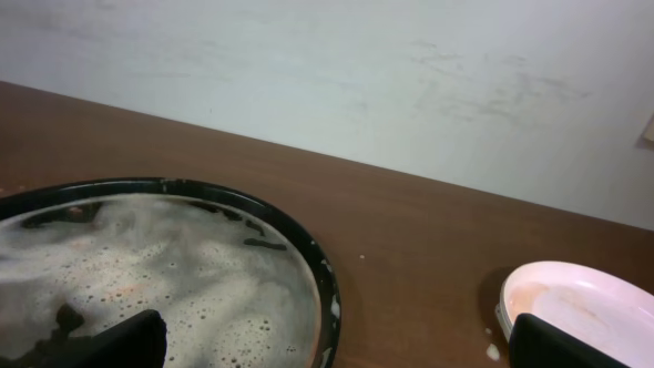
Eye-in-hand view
What's the straight-line gap from fingertip to the top plate at (605, 310)? Answer: 400 millimeters
